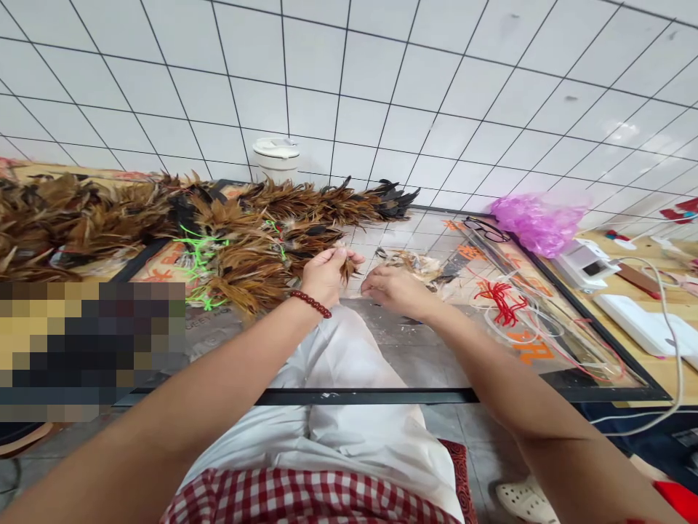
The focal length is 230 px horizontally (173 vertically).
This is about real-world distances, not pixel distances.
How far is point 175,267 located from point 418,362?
116.1 cm

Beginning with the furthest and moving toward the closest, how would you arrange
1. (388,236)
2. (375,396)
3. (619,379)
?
1. (388,236)
2. (619,379)
3. (375,396)

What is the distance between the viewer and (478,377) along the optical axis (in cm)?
25.8

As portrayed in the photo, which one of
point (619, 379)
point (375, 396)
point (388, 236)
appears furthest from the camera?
point (388, 236)

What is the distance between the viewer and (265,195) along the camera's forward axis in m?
0.47

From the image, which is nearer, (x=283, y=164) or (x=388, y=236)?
(x=283, y=164)

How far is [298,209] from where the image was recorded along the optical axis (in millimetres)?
491

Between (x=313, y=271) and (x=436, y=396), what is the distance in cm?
25.7

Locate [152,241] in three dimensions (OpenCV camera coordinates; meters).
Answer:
(-0.334, -0.047, 0.407)

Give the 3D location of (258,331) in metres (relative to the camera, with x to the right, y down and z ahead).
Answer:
(-0.096, 0.098, 0.246)

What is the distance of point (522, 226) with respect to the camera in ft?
1.87

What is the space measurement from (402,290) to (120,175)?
2.446 ft

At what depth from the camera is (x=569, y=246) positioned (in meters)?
0.53

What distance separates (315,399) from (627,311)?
608 mm

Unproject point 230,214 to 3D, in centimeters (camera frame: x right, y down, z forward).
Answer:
(-17.5, -9.3, 35.0)

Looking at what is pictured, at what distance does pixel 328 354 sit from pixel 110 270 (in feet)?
1.27

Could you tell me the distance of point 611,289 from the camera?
0.54m

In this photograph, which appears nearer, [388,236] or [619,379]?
[619,379]

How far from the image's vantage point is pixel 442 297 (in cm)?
39.2

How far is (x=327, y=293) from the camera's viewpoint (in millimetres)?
303

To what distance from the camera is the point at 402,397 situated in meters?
0.27

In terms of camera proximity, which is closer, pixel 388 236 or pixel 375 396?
pixel 375 396

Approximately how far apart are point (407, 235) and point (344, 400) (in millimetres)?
684
